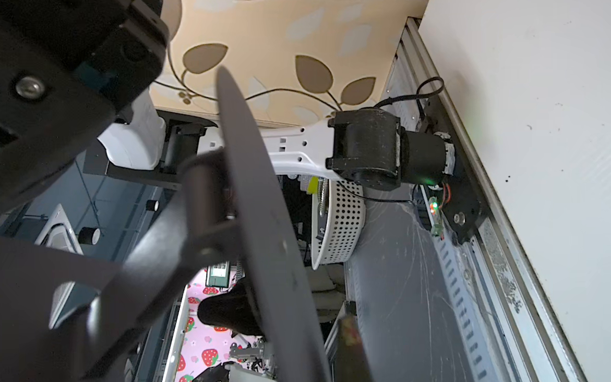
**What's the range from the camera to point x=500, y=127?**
340 mm

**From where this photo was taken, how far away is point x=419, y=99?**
493 mm

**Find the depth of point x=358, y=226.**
765 mm

